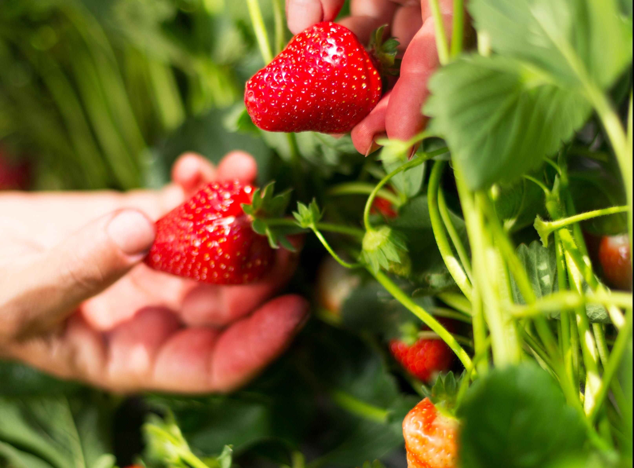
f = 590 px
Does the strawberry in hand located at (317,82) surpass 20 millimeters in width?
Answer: yes
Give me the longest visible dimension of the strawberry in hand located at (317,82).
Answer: about 50 millimeters
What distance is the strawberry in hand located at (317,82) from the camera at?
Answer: about 185 millimeters
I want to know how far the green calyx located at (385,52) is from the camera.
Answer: about 197 millimeters
